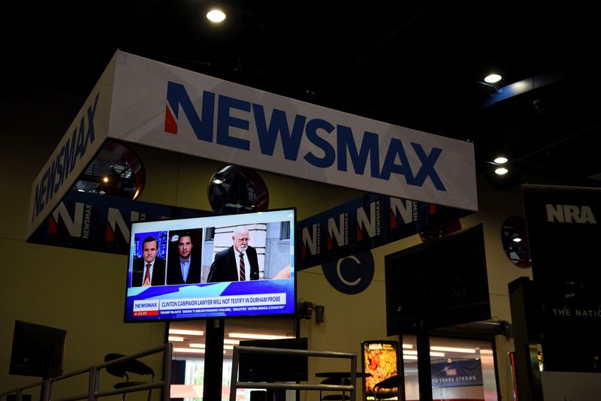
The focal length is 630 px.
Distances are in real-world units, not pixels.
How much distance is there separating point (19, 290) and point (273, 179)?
3524 millimetres

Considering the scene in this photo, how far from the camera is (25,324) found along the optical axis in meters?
4.60

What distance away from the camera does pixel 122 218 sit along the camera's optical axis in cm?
552

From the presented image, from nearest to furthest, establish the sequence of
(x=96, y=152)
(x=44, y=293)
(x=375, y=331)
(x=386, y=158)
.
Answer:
1. (x=96, y=152)
2. (x=386, y=158)
3. (x=44, y=293)
4. (x=375, y=331)

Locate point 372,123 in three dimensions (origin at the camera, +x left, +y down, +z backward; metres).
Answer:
(-0.33, -0.35, -2.90)

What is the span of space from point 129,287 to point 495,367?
6621mm

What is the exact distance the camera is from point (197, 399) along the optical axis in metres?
7.52

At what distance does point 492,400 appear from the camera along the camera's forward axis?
9.48 meters

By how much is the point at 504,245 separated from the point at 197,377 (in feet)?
18.4

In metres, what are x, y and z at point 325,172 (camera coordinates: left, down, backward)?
(-0.11, -0.12, -2.69)

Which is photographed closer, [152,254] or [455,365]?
[152,254]

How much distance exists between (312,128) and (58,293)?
528 centimetres

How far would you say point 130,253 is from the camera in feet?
16.4

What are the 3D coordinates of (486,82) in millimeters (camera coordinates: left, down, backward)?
(-2173, -1383, -7402)

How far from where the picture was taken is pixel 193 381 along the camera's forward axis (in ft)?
25.0

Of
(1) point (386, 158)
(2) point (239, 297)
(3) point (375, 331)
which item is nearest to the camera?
(1) point (386, 158)

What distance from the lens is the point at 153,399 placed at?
7.23 meters

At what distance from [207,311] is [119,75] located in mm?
2605

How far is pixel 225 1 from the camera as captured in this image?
6.03 m

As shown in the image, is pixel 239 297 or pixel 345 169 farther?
pixel 239 297

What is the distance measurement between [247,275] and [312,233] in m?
1.27

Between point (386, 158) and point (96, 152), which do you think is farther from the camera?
point (386, 158)

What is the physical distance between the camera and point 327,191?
30.1 ft
